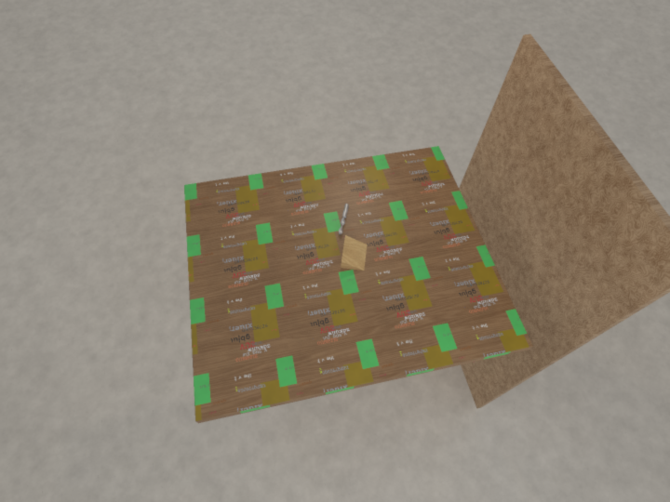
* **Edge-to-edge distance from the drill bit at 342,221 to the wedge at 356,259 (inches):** 0.8
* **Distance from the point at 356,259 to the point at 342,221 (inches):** 5.1
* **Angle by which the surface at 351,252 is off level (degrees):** 29
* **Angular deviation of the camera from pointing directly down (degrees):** 31
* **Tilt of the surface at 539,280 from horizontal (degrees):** 90
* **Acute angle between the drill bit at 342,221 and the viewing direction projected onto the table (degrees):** 10
